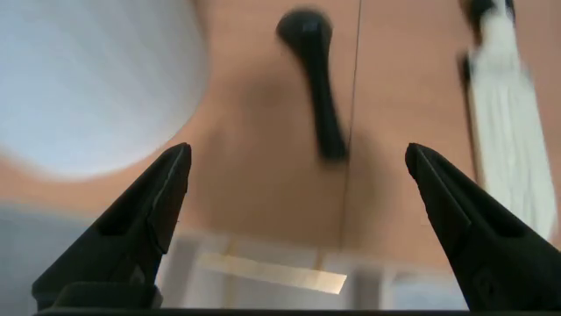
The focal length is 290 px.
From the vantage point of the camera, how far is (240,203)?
20.5cm

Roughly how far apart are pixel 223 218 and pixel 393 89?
18.3cm

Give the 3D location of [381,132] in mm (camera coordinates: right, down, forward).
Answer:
(83, -21, 233)

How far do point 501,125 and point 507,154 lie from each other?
0.025 m

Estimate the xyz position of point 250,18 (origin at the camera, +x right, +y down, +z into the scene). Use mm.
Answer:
(-29, -138, 285)

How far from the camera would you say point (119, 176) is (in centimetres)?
21.0

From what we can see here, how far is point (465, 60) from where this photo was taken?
0.872 feet

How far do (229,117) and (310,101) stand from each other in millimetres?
70

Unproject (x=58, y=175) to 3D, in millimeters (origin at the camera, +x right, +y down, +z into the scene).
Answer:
(-162, 12, 210)

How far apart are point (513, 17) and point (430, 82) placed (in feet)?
0.475

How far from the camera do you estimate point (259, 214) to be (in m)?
0.202

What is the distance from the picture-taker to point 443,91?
0.830 ft

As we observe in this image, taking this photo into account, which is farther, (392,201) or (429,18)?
(429,18)

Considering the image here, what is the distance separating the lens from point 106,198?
20.6 cm

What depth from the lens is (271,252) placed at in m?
0.193

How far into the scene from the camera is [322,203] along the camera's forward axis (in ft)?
0.674

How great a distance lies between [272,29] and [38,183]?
235 millimetres

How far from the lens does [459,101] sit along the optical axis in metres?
0.247

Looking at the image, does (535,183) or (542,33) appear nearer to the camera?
(535,183)

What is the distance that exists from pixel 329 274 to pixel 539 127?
21.3 centimetres

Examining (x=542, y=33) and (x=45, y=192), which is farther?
(x=542, y=33)
